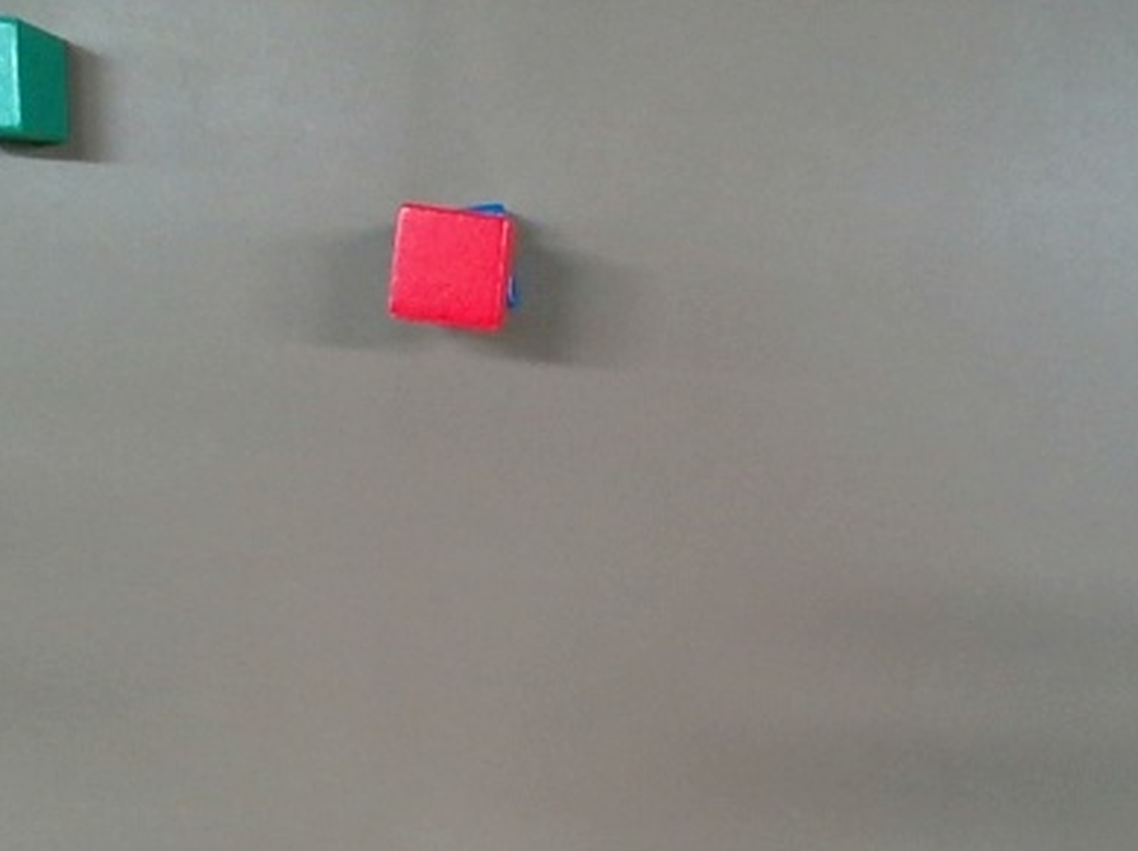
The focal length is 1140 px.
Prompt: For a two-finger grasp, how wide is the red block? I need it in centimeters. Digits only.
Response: 5.4

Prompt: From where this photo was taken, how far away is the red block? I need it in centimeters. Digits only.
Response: 49.4

